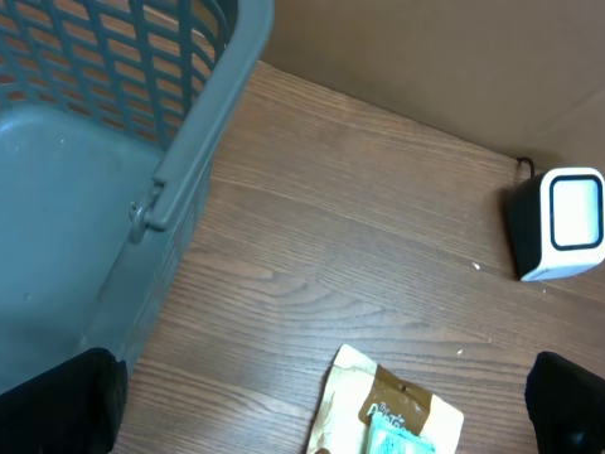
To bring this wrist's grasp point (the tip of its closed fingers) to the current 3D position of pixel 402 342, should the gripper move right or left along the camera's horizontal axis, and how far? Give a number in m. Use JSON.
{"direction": "right", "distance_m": 0.109}

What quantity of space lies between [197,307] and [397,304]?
220 millimetres

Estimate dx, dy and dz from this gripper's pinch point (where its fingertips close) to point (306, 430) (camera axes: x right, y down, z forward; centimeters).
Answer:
(0.2, 17.0, 31.3)

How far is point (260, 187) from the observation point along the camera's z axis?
0.48m

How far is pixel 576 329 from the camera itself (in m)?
0.49

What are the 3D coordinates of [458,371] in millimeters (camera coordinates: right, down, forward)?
(175, 162, 451)

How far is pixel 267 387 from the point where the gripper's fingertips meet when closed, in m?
0.35

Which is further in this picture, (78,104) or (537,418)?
(78,104)

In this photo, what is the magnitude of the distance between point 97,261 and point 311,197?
0.779 feet

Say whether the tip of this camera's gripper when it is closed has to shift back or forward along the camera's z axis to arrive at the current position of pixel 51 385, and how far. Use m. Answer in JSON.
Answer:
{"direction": "back", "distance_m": 0.017}

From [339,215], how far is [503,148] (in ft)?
0.84

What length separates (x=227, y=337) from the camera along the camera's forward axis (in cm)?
42.4

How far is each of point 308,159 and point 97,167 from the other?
232 mm

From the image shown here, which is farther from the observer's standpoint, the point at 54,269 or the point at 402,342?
the point at 402,342

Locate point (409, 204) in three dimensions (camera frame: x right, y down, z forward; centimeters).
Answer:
(13.3, -2.7, 50.5)

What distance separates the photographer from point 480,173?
53.7cm

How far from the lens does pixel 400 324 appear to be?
45.7 centimetres

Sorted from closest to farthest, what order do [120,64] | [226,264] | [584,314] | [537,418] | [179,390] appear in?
[537,418]
[120,64]
[179,390]
[226,264]
[584,314]

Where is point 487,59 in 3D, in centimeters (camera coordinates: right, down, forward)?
(19.9, -18.0, 43.1)

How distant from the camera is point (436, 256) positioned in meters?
0.49

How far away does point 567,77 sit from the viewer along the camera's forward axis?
418 millimetres

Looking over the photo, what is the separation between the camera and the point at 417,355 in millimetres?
449

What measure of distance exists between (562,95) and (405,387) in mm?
365

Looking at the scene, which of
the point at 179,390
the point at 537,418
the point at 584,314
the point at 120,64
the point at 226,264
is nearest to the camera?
the point at 537,418

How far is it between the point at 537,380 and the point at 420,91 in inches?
18.61

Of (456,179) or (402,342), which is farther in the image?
(456,179)

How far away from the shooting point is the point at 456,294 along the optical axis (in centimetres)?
47.9
